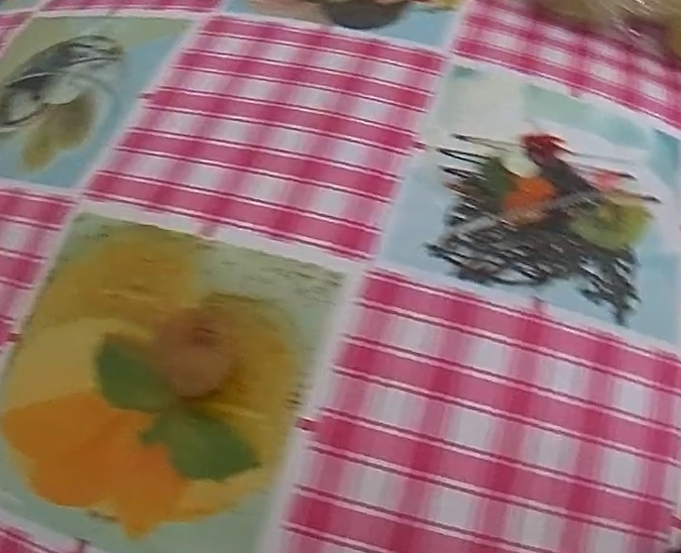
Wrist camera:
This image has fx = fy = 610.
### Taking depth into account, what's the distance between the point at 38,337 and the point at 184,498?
around 8 centimeters

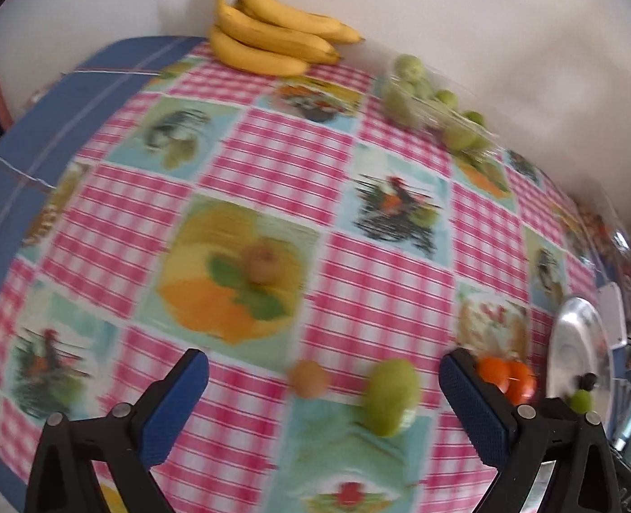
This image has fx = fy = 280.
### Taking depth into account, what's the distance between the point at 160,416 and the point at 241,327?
around 11 centimeters

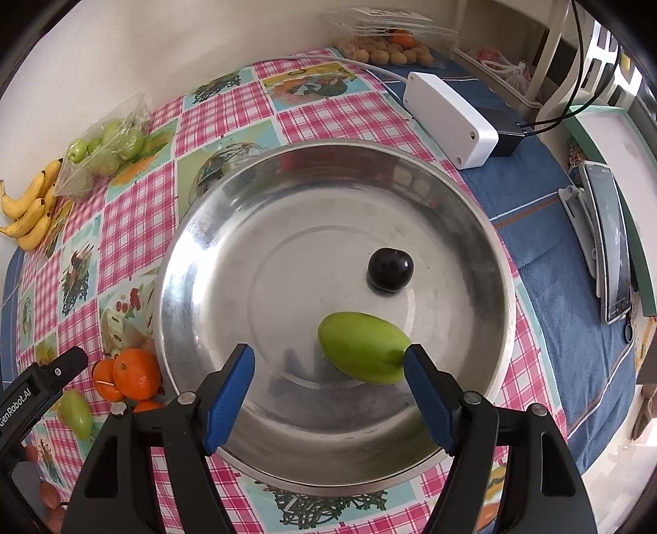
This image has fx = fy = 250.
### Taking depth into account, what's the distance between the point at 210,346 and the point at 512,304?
around 20 centimeters

